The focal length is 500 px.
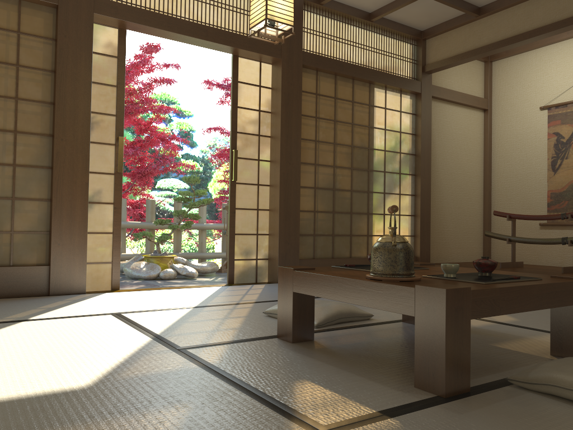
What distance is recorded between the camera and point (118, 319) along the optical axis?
2818 mm

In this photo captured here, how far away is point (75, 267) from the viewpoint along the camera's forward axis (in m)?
3.84

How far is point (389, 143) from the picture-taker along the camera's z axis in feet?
19.3

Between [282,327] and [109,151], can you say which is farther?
[109,151]

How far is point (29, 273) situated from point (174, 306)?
1.24 meters

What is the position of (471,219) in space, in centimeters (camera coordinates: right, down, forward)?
(250, 6, 670)

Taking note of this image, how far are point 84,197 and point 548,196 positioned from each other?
5.34 metres

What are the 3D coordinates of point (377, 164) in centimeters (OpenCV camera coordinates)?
(106, -59, 577)

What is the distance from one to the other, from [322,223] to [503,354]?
3230 mm

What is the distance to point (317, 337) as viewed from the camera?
244cm

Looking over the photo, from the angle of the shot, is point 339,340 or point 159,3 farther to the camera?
point 159,3

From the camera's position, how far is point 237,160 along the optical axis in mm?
4807

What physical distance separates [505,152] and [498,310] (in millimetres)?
5517

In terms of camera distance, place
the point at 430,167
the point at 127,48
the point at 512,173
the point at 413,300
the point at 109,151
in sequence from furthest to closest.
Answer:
the point at 127,48
the point at 512,173
the point at 430,167
the point at 109,151
the point at 413,300

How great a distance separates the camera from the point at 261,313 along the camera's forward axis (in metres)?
3.12

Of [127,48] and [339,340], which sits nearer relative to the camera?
[339,340]

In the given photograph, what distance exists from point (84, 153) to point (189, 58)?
7.82m

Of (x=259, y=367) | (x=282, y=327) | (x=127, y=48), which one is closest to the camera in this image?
(x=259, y=367)

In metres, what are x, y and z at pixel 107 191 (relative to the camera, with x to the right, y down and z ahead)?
(-1.51, -0.20, 4.18)

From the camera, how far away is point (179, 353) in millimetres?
2106

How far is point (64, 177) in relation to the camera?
3811mm

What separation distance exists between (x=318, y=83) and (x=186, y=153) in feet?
20.6

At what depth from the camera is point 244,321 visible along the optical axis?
283 centimetres
